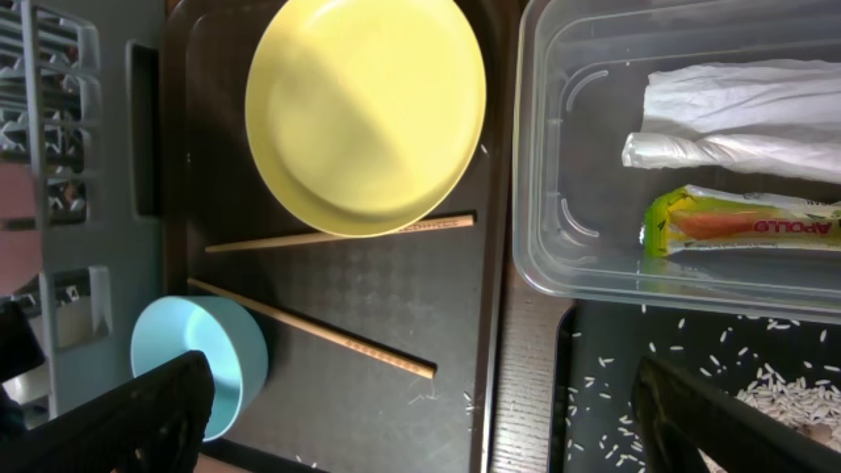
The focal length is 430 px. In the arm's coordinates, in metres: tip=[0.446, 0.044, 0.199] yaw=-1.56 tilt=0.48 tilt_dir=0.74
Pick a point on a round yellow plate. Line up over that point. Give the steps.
Round yellow plate: at (365, 90)
Going straight down, the gripper lands at: (516, 266)
Offset right in the image ≈ -0.110 m
Offset up in the image ≈ 0.123 m
Image right, in the arm's axes = (cos(yaw), sin(yaw)) = (cos(-1.56), sin(-1.56)) = (0.011, -1.000)
Image up, in the arm's axes = (-sin(yaw), cos(yaw)) = (1.000, 0.011)
Move = offset right * image right + offset up * image up = -0.110 * (0.011, -1.000) + 0.123 * (1.000, 0.011) = (0.122, 0.111) m
Goal = tip + move = (0.446, 0.044) + (0.122, 0.111) = (0.568, 0.155) m
Distance to move = sqrt(0.122^2 + 0.111^2) = 0.165 m
Lined up before the move (within 0.02 m)? 0.165 >= 0.02, so no
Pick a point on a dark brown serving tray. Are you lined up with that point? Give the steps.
Dark brown serving tray: at (401, 288)
Going straight down, the gripper lands at: (516, 266)
Offset right in the image ≈ -0.084 m
Offset up in the image ≈ -0.022 m
Image right, in the arm's axes = (cos(yaw), sin(yaw)) = (cos(-1.56), sin(-1.56)) = (0.011, -1.000)
Image up, in the arm's axes = (-sin(yaw), cos(yaw)) = (1.000, 0.011)
Move = offset right * image right + offset up * image up = -0.084 * (0.011, -1.000) + (-0.022) * (1.000, 0.011) = (-0.023, 0.084) m
Goal = tip + move = (0.446, 0.044) + (-0.023, 0.084) = (0.423, 0.128) m
Distance to move = sqrt((-0.023)^2 + 0.084^2) = 0.087 m
Lined up (within 0.02 m)? 0.087 >= 0.02, so no
